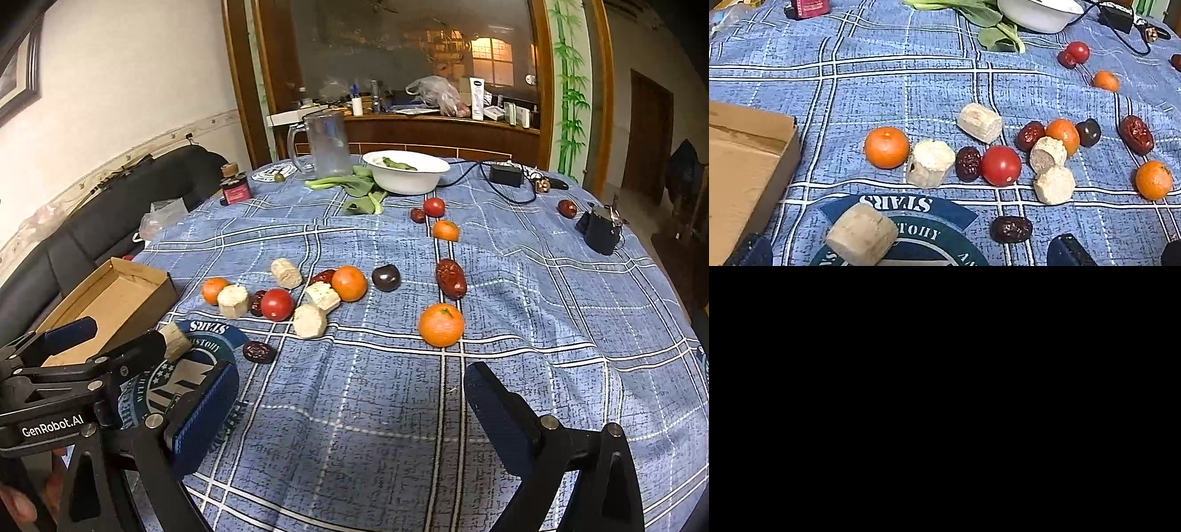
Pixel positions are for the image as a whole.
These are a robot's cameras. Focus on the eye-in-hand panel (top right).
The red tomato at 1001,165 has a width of 30 millimetres.
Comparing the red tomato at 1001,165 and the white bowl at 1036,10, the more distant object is the white bowl.
